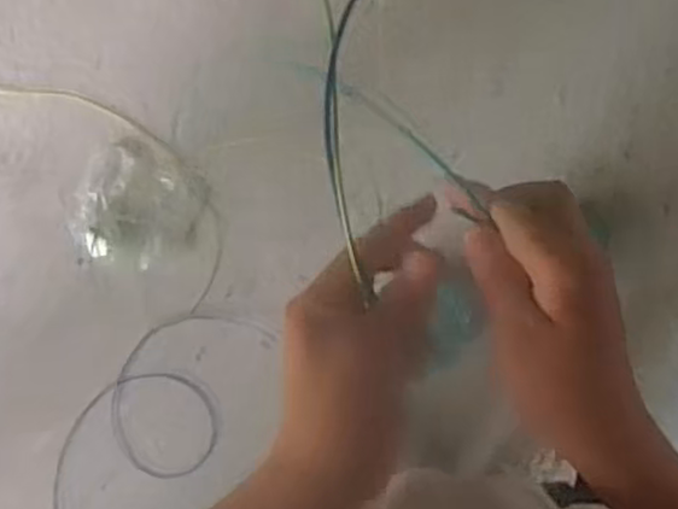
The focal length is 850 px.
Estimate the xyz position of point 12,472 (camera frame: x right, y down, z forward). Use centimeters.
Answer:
(-56.5, 37.8, 156.0)

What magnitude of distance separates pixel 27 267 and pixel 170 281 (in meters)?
0.26

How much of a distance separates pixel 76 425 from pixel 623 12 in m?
1.27

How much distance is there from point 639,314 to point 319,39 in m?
0.81

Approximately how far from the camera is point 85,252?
1572 mm

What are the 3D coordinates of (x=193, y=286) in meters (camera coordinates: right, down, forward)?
(-0.260, 0.057, 1.579)

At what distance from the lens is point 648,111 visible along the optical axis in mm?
1531

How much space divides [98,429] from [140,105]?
58.7 cm

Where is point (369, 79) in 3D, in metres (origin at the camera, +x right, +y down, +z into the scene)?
(0.061, -0.340, 1.637)

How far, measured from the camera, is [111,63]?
161.1 centimetres

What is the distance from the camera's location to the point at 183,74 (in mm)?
1603

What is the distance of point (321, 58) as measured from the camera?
1623 millimetres

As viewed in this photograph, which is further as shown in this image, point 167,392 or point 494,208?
point 167,392

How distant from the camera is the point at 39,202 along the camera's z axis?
1.61 meters

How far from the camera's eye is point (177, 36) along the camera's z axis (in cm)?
162.2

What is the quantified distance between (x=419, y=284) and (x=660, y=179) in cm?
125.7

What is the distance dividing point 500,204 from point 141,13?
4.457ft

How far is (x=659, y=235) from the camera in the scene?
1.56 m

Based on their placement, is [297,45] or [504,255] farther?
[297,45]

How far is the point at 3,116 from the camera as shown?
161.9cm

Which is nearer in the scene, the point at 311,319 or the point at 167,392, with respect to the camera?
the point at 311,319
